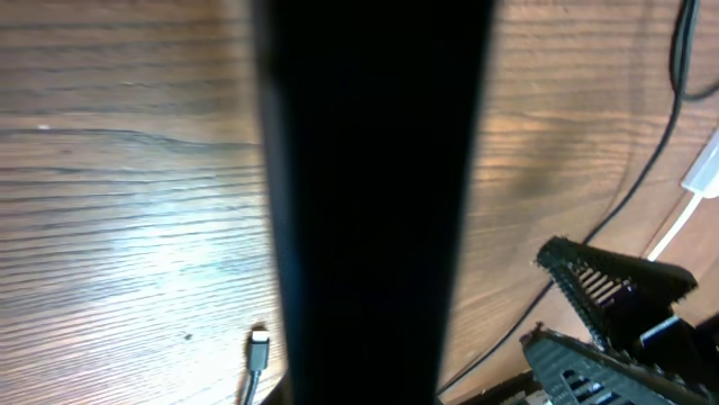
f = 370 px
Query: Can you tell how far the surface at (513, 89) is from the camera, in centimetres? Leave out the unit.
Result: 20.4
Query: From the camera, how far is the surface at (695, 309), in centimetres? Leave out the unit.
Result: 70.9
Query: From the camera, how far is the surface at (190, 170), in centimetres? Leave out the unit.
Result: 14.4
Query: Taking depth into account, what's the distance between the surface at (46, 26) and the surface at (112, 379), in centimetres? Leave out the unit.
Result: 16.2
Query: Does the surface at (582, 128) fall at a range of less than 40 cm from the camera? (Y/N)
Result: Y
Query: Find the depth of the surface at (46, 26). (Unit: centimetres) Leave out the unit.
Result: 10.4
